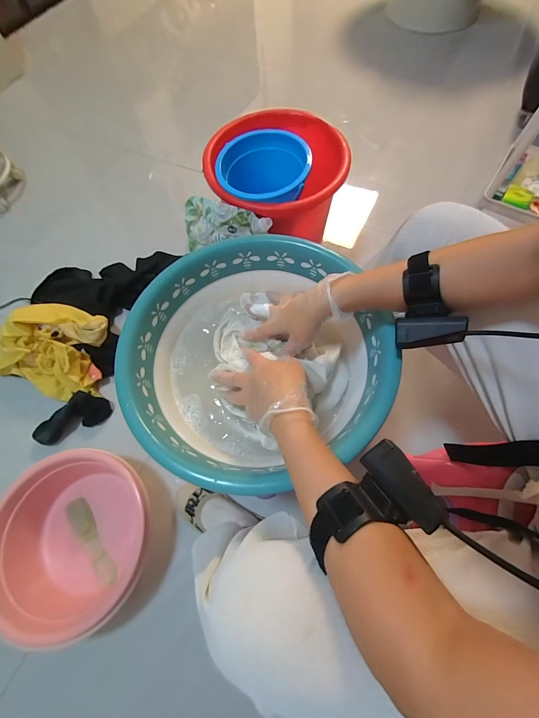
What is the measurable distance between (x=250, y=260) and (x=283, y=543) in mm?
399

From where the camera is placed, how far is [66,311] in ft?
2.563

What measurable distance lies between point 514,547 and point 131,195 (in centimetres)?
158.6

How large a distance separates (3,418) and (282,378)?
94.3 cm

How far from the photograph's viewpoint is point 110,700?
2.303ft

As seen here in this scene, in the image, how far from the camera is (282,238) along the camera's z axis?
0.457 meters

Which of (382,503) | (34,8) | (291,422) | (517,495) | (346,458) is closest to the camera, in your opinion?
(382,503)

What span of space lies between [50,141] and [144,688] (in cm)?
179.4

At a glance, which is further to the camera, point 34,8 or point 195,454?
point 34,8

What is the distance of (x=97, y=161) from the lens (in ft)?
3.903

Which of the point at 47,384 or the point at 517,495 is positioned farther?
the point at 47,384

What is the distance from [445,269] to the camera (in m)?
0.302

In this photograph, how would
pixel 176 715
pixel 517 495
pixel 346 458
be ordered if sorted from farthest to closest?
1. pixel 176 715
2. pixel 517 495
3. pixel 346 458

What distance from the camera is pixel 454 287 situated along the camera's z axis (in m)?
0.305

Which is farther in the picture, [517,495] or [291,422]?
[517,495]

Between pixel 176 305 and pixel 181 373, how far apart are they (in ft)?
0.363

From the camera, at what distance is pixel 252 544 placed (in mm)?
269

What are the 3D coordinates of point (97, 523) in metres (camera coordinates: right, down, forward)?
(-0.374, 0.359, 0.636)

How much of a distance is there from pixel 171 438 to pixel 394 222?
4.112 feet

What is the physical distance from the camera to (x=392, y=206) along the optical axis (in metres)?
1.189

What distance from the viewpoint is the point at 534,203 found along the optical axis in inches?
23.38

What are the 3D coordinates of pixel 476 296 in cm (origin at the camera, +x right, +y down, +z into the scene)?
(21.3, -6.5, 30.0)

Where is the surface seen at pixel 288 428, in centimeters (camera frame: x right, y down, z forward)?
(1.9, 6.7, 28.1)
